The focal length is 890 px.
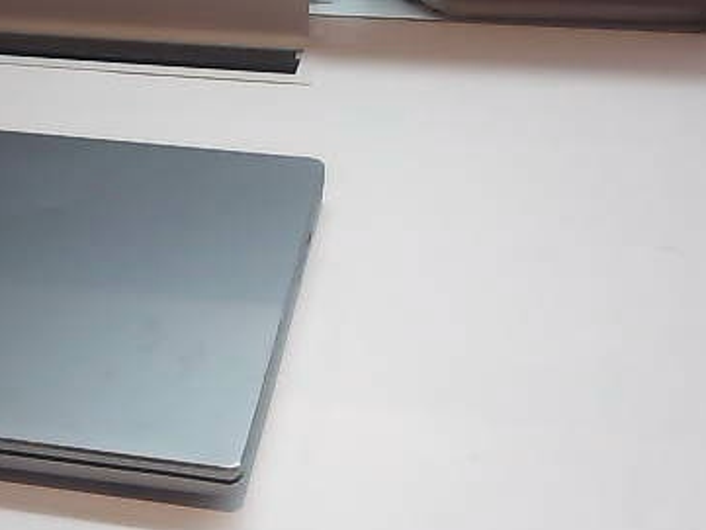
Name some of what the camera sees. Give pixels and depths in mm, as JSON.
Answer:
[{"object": "laptop", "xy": [71, 294], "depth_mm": 348}]

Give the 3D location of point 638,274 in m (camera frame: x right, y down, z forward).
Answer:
(0.129, 0.005, 0.425)

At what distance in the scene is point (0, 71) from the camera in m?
0.604

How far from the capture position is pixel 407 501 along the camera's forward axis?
0.295 metres

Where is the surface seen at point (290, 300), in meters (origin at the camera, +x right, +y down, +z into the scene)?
(-0.025, 0.014, 0.359)

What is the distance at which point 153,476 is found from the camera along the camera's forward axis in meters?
0.278

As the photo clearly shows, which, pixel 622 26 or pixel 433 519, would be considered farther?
pixel 622 26

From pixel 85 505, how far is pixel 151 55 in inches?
17.24

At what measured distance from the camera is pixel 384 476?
0.305 meters

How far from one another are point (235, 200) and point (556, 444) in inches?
7.29

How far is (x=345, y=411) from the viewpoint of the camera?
1.085 feet

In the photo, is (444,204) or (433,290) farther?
(444,204)

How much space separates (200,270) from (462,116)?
0.262 metres

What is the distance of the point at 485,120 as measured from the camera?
0.572 m

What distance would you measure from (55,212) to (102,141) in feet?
0.254

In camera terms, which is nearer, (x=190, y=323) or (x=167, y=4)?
(x=190, y=323)

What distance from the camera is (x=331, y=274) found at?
40.8cm

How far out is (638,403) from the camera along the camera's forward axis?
348 mm
